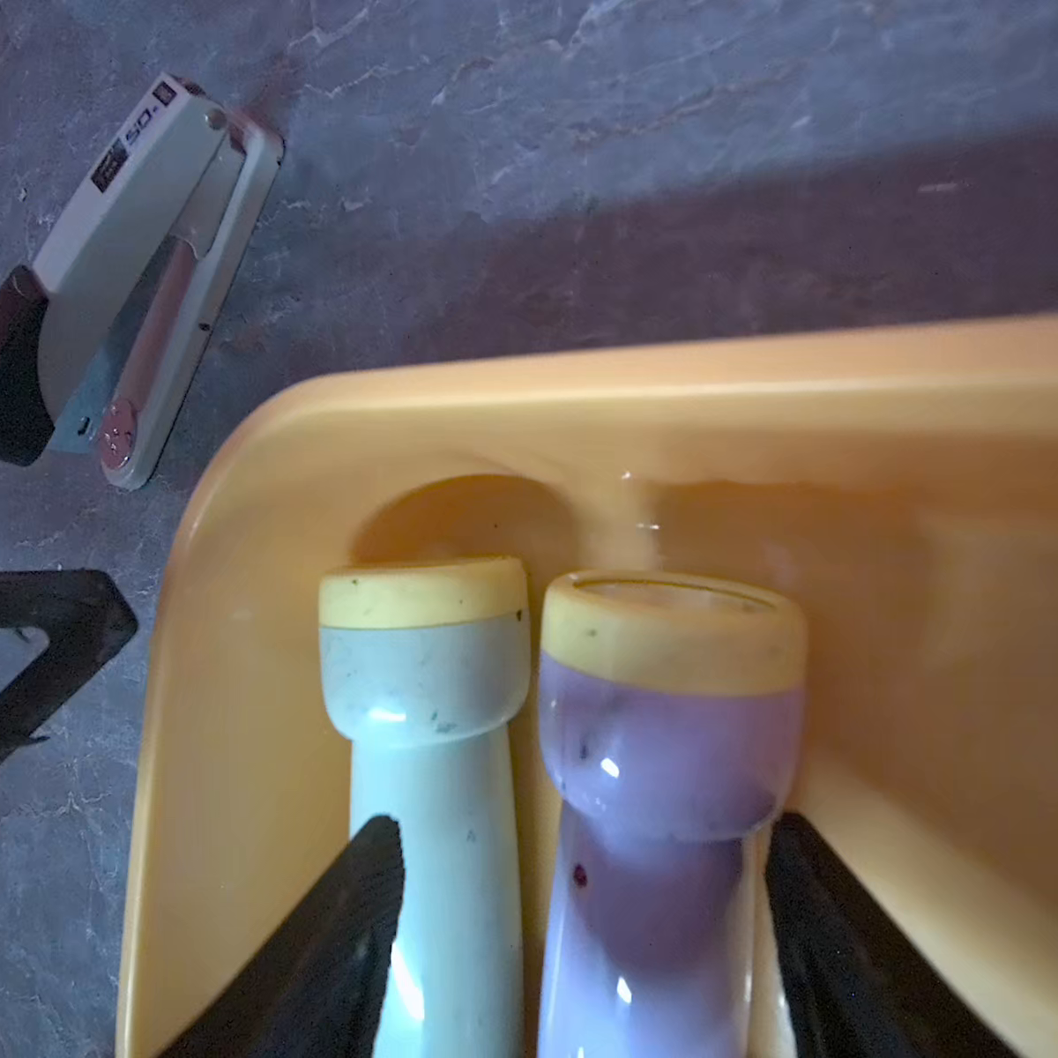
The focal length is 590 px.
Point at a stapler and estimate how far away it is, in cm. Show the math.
Position in the image: (183, 174)
Edges: (36, 458), (195, 84)
Apparent size = √((195 - 36)² + (458 - 84)²) = 406 px
True size ≈ 14.0 cm
Distance from the camera = focal length × true size / apparent size = 590 × 14.0 / 406 = 20.3 cm
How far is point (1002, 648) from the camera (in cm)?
10.0
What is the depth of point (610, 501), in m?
0.129
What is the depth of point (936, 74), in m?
0.115
